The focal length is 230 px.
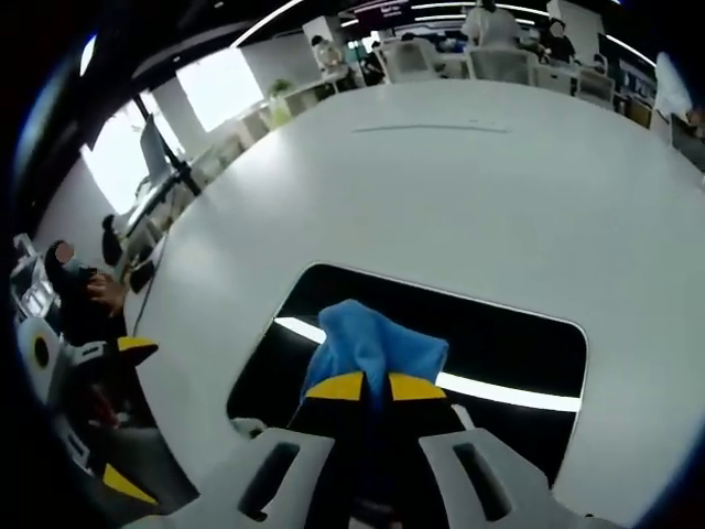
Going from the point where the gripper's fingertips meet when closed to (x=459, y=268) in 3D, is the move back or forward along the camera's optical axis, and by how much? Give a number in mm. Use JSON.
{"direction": "forward", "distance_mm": 37}

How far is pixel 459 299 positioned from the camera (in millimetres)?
144

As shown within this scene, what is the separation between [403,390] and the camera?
0.087 m

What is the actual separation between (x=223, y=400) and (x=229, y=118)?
5079mm

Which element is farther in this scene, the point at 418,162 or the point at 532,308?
the point at 418,162

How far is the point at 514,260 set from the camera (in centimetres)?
15.3

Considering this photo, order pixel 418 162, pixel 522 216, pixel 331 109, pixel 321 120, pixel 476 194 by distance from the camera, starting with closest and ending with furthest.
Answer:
1. pixel 522 216
2. pixel 476 194
3. pixel 418 162
4. pixel 321 120
5. pixel 331 109

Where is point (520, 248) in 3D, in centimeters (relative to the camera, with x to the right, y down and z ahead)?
(12.5, -1.7, 15.7)

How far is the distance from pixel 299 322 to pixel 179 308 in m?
0.217

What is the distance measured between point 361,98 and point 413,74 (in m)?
1.327

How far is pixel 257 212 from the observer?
0.311 metres

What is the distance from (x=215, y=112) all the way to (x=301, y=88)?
1.902 m

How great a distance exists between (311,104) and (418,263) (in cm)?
410.1

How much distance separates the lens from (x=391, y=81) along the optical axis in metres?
1.505

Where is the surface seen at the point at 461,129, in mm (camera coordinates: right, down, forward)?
(157, -231, 309)

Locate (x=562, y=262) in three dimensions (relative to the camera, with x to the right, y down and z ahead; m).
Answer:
(0.158, -0.006, 0.137)

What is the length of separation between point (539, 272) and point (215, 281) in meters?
0.334

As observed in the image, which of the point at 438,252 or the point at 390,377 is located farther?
the point at 438,252

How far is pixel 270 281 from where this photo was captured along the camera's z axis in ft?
0.701

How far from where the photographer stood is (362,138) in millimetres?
369

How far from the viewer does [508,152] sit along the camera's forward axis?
0.240m

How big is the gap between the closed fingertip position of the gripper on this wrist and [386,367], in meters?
0.022

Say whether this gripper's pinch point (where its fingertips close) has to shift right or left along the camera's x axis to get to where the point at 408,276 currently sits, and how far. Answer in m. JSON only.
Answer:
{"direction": "right", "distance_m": 0.021}

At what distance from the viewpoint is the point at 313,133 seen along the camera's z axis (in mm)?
483

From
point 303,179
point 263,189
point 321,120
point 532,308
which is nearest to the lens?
point 532,308

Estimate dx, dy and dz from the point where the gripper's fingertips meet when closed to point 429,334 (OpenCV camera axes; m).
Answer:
(0.028, -0.015, 0.010)
